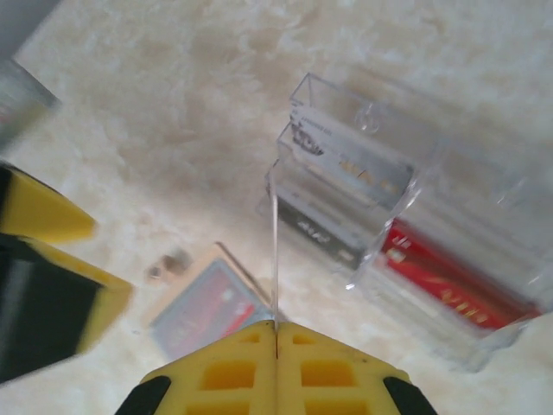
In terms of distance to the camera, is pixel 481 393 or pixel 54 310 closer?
pixel 54 310

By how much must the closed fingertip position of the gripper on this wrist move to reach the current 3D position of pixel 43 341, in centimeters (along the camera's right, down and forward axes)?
(-10.0, 2.0, 5.0)

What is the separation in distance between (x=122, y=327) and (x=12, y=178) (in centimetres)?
17.3

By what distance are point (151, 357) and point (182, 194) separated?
15.7cm

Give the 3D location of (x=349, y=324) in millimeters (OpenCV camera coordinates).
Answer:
(59, 91, 273)

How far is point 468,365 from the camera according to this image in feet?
0.801

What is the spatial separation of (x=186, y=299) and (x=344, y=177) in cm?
18.2

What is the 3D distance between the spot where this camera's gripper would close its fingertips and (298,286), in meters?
0.203

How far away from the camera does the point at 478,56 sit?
0.312 meters

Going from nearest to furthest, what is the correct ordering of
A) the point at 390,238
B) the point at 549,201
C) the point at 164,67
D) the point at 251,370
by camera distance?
the point at 251,370 → the point at 390,238 → the point at 549,201 → the point at 164,67

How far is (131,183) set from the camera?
37.2 centimetres

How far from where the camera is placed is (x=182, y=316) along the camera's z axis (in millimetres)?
304

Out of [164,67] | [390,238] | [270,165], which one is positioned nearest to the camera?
[390,238]

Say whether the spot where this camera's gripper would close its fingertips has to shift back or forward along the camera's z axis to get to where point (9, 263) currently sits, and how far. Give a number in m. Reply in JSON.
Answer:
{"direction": "forward", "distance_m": 0.036}

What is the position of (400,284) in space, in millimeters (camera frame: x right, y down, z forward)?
(99, 59, 271)

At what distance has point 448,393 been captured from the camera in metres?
0.243

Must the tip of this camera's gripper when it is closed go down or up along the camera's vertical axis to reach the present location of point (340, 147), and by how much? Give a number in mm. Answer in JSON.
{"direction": "up", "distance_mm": 77}

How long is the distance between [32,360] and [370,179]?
199 mm

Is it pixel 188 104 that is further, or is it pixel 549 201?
pixel 188 104

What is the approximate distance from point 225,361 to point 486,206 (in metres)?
0.273

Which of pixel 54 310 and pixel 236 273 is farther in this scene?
pixel 236 273

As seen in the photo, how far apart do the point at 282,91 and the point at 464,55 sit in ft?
0.576

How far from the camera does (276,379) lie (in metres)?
0.063

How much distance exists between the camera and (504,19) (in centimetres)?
31.6

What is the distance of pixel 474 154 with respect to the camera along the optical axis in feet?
0.941

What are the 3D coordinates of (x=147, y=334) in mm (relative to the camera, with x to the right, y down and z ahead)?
(-120, 114, 314)

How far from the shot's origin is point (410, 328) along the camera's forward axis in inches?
10.27
